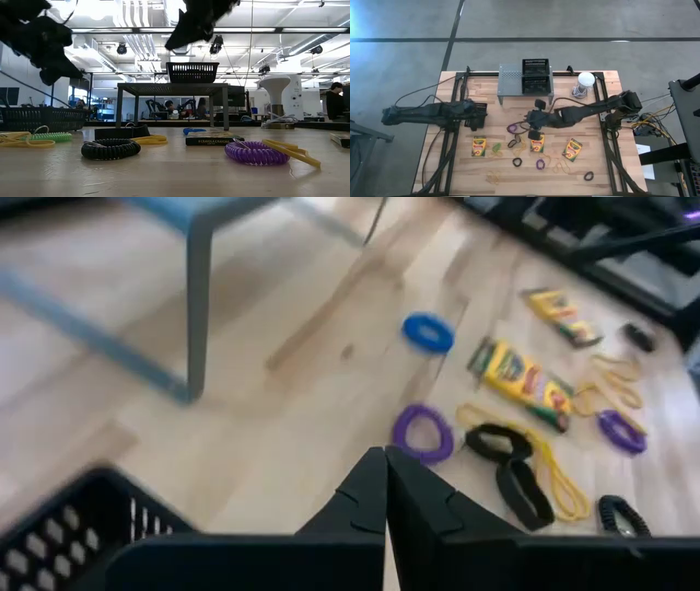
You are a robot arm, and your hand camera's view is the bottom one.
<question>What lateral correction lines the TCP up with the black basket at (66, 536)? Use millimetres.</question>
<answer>135 mm left</answer>
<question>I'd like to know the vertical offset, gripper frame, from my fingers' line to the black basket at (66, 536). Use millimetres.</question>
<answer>54 mm down</answer>
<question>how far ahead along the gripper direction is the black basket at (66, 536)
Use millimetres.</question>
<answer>26 mm</answer>
